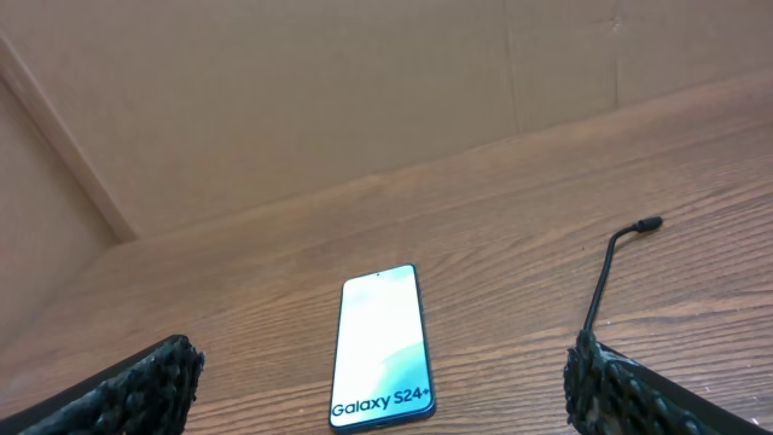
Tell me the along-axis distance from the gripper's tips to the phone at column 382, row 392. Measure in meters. 0.121 metres.
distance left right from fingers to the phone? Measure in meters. Left: 0.003 metres.
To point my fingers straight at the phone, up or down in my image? Down.
